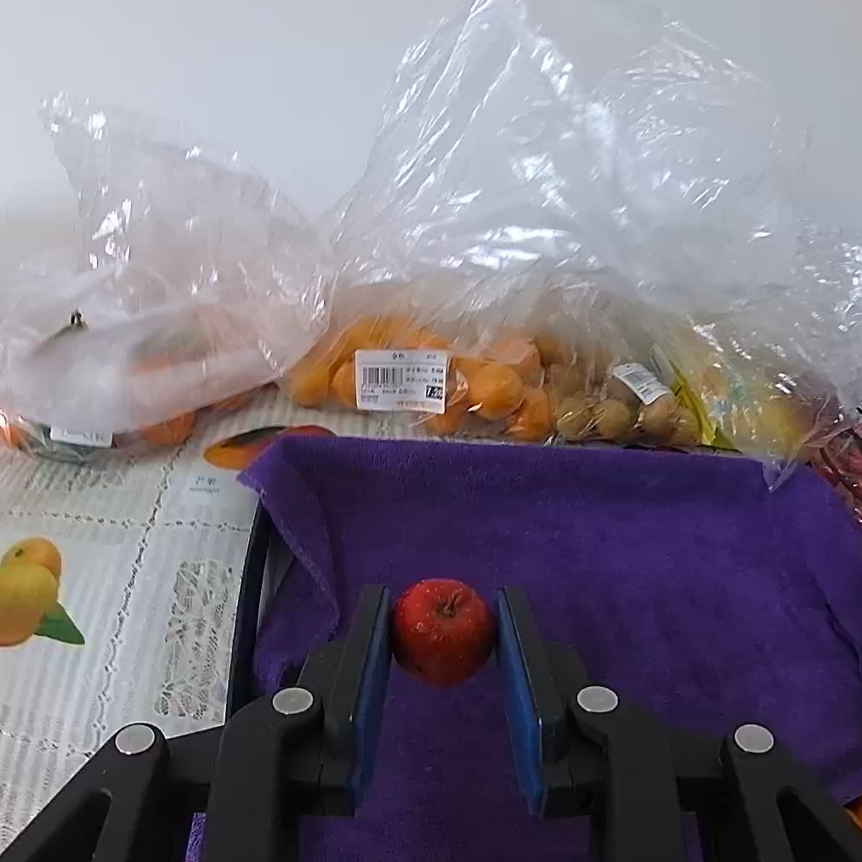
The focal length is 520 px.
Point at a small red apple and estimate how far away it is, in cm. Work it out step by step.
Pixel: (443, 631)
Edges: (402, 593), (478, 668)
Size in the image = sqrt((478 - 402)^2 + (668 - 593)^2) = 107 px
True size ≈ 2.4 cm
Depth = focal length * true size / size in the image = 520 * 2.4 / 107 = 11.7 cm
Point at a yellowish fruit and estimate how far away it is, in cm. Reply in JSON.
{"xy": [32, 551], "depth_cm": 20.2}
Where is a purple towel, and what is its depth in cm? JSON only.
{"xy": [722, 600], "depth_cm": 24.0}
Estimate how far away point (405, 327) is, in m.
0.280
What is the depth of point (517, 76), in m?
0.144
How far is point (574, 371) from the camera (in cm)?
32.3
